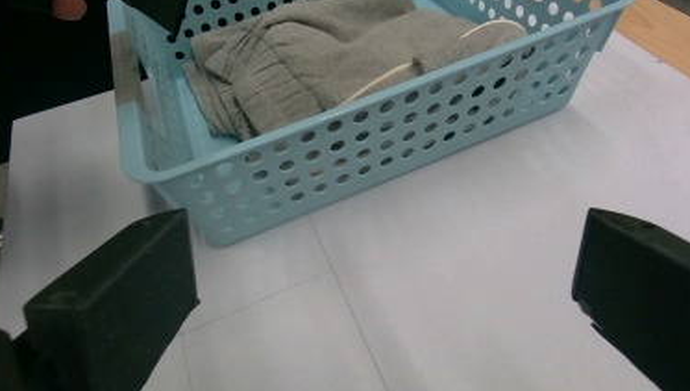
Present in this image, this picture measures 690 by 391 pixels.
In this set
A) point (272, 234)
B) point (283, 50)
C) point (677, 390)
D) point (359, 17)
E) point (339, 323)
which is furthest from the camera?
point (359, 17)

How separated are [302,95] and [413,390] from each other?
175 mm

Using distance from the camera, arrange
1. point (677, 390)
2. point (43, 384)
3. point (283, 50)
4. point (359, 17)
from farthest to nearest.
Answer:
1. point (359, 17)
2. point (283, 50)
3. point (677, 390)
4. point (43, 384)

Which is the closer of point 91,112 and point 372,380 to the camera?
point 372,380

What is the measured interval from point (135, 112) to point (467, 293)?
0.662 feet

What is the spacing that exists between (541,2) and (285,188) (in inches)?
8.76

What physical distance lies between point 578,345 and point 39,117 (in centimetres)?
43.2

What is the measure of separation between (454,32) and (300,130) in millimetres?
177

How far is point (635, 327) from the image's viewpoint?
0.258 feet

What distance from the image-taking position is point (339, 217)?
0.255 m

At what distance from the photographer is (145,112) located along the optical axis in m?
0.225

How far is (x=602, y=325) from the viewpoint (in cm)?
8.7

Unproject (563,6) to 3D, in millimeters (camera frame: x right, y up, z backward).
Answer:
(145, 125, -266)

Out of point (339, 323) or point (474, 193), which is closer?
point (339, 323)

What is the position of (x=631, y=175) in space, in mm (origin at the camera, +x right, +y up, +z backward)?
(181, 13, -252)

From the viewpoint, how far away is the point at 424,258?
0.233 metres

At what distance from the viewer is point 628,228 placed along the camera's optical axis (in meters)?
0.080

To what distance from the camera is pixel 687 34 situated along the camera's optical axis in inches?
14.13

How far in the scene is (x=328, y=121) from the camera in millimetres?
192

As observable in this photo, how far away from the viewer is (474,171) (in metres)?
0.266

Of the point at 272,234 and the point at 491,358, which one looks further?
the point at 272,234

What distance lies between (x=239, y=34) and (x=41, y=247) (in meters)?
0.207

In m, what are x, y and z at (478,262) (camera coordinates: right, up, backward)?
(0.076, -0.038, -0.228)
